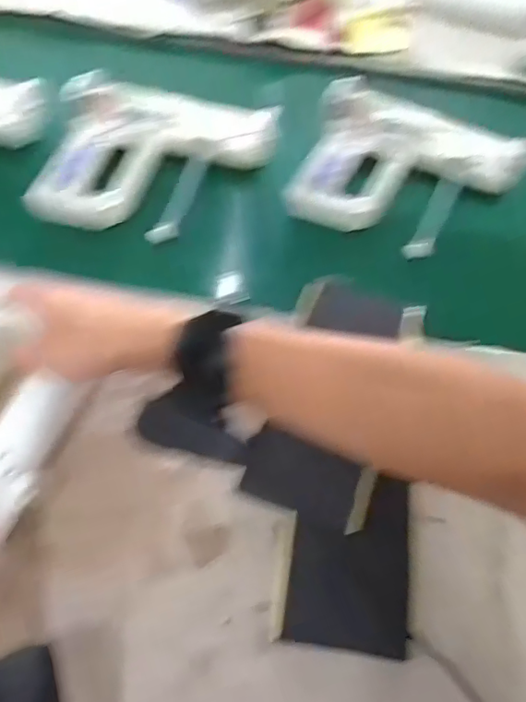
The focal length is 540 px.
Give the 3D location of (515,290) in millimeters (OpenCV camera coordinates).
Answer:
(357, -83, 782)

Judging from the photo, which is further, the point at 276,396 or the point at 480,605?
the point at 480,605

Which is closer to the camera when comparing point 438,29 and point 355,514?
point 355,514

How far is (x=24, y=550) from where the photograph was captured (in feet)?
1.21

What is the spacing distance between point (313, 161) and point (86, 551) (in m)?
0.46

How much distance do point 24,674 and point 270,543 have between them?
18.2 centimetres

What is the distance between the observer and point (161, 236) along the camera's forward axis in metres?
0.56

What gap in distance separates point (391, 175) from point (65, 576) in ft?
1.66

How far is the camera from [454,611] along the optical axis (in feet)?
1.21

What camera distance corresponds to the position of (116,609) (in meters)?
0.36

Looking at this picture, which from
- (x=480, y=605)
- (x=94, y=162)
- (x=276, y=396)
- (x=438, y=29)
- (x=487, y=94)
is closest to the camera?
(x=276, y=396)

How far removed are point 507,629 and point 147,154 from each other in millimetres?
544

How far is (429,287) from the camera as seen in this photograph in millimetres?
881

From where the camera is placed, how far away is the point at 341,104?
24.38 inches

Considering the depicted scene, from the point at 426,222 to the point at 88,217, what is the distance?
0.35m

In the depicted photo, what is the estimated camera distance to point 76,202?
556 millimetres

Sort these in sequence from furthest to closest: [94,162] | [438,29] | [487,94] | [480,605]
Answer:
[438,29], [487,94], [94,162], [480,605]

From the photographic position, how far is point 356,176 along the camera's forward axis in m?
0.62

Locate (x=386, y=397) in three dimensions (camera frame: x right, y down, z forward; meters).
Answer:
(0.070, 0.027, 0.307)

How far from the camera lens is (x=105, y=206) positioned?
56.4 cm

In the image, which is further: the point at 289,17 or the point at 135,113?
the point at 289,17

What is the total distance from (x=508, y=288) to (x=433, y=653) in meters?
0.58

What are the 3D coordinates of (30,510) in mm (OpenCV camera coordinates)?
(-170, 117, 378)
